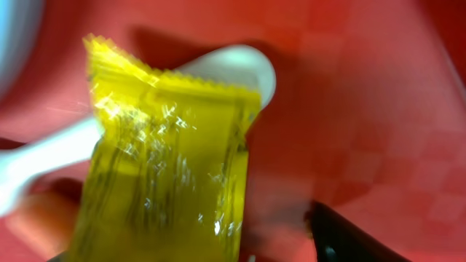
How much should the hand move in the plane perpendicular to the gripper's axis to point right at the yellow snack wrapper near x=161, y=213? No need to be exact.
left by 20 millimetres, up by 21 millimetres
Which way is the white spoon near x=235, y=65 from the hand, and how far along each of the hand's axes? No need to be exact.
right by 2 millimetres, up by 59 millimetres, forward by 2 millimetres
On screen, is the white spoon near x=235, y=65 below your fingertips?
no
